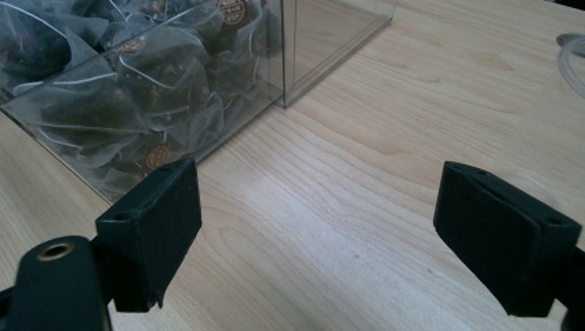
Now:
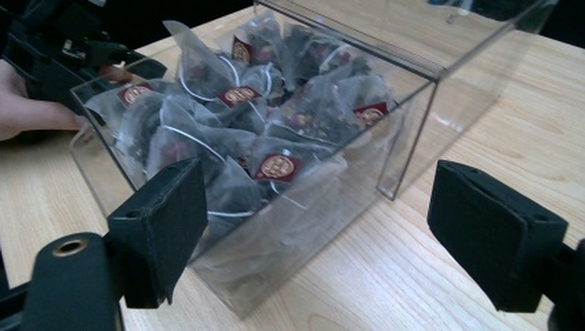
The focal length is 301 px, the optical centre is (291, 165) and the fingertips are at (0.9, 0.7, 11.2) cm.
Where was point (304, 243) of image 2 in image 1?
[182, 136]
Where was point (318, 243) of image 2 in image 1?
[205, 144]
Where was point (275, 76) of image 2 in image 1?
out of view
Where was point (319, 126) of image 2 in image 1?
[172, 9]
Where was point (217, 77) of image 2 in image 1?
out of view
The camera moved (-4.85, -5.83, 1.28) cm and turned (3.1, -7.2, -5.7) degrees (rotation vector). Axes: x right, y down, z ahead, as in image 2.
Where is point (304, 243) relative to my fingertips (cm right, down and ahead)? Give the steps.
In image 1: (182, 136)
Lens distortion: small
Without the rotation = (182, 136) rotated by (-3.1, 7.2, 5.7) degrees = (226, 145)
Parallax in y = 145 - 243 = -98 px
Pixels from centre = 145 - 165 = -20 px
Depth = (focal length × move down - pixels from centre × move ahead) / parallax = (301 × (-5.83) - (-20) × 1.28) / (-98) = (-1754.83 - (-25.6)) / (-98) = -1729.23 / (-98) = 17.6 cm
Right of the camera = (x - centre x) × depth / focal length = (304 - 291) × 17.6 / 301 = 0.8 cm
Down from the camera = (y - centre y) × depth / focal length = (243 - 165) × 17.6 / 301 = 4.6 cm
Offset = (right, down, depth) - fingertips = (0.8, 4.6, 17.6) - (0.9, 0.7, 11.2) = (-0.1, 3.9, 6.4) cm
Would the fingertips close on that exact spot? no
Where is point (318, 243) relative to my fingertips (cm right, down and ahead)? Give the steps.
In image 1: (205, 144)
Lens distortion: small
Without the rotation = (205, 144) rotated by (-3.1, 7.2, 5.7) degrees = (246, 154)
Parallax in y = 154 - 243 = -89 px
Pixels from centre = 154 - 165 = -11 px
Depth = (focal length × move down - pixels from centre × move ahead) / parallax = (301 × (-5.83) - (-11) × 1.28) / (-89) = (-1754.83 - (-14.08)) / (-89) = -1740.75 / (-89) = 19.6 cm
Right of the camera = (x - centre x) × depth / focal length = (318 - 291) × 19.6 / 301 = 1.8 cm
Down from the camera = (y - centre y) × depth / focal length = (243 - 165) × 19.6 / 301 = 5.1 cm
Offset = (right, down, depth) - fingertips = (1.8, 5.1, 19.6) - (0.9, 0.7, 11.2) = (0.9, 4.4, 8.4) cm
Would the fingertips close on that exact spot? no
